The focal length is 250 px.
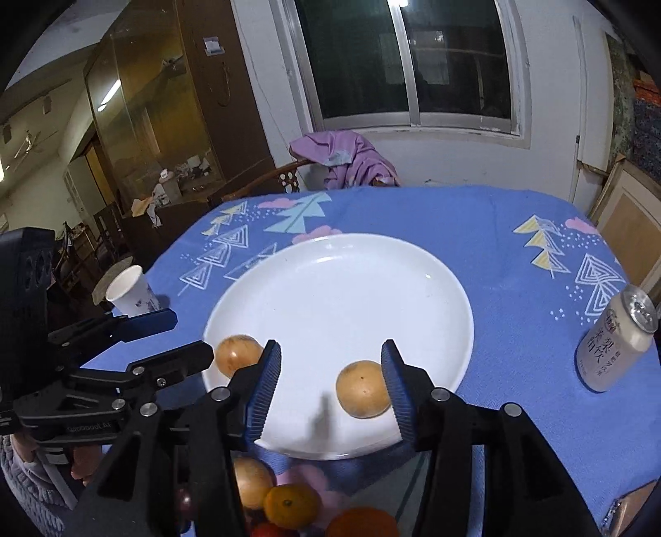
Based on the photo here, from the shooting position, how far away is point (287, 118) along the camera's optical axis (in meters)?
1.14

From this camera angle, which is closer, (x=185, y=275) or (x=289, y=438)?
(x=289, y=438)

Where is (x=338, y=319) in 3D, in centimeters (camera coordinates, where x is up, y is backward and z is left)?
(-3.8, -26.0, -0.6)

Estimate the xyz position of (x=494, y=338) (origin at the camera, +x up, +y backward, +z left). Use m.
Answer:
(-0.054, -0.207, -0.157)

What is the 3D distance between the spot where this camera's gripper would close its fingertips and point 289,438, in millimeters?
89

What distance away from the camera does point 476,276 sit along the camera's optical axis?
0.27m

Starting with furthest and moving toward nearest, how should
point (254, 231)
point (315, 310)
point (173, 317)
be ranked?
point (254, 231) → point (315, 310) → point (173, 317)

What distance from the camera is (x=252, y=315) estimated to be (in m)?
0.28

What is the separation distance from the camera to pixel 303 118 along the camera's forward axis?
1164 millimetres

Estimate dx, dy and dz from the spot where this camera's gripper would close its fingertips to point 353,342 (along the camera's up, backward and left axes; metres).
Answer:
(-0.020, -0.106, -0.019)

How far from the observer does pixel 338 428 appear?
0.17 m

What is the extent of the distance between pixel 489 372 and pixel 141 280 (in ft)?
1.39

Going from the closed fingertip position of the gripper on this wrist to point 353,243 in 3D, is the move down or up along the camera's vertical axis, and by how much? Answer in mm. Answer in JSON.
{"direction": "up", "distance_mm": 84}

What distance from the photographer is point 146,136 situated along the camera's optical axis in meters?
1.05

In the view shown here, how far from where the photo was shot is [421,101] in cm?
97.2

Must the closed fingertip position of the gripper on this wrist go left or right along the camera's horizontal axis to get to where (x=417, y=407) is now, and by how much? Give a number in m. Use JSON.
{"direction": "right", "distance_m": 0.026}

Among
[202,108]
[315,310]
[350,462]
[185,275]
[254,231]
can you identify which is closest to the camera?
[350,462]

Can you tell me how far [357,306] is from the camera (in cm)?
26.7

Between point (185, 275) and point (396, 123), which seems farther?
point (396, 123)

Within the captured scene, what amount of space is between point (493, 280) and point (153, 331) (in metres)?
0.35

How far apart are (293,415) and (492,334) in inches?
7.82

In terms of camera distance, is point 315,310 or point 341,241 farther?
point 341,241

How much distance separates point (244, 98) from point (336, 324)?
132.3 cm

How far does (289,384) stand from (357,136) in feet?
3.13

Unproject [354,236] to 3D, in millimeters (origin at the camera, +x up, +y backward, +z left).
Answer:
(56, -312, -27)

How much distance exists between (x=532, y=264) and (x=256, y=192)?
3.541 ft

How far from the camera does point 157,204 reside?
3.685ft
